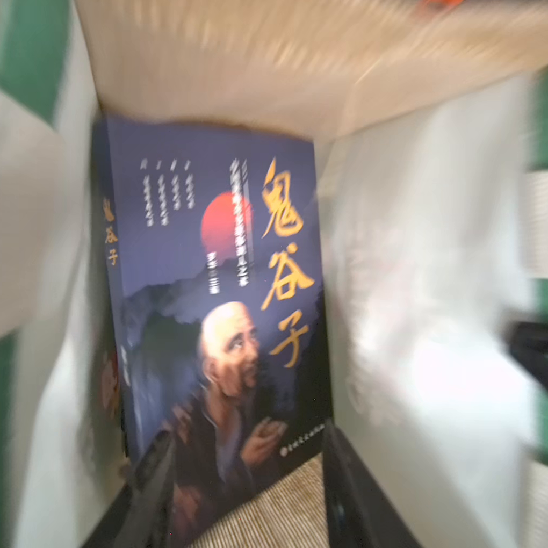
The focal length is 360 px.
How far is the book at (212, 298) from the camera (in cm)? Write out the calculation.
Real size ≈ 18.8 cm
Endpoints: (200, 124), (227, 512)
Apparent size = sqrt((227 - 200)^2 + (512 - 124)^2) = 389 px
Distance = focal length * real size / apparent size = 360 * 18.8 / 389 = 17.4 cm
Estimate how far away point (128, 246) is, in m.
0.157
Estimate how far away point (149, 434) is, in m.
0.159
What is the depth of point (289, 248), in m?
0.221
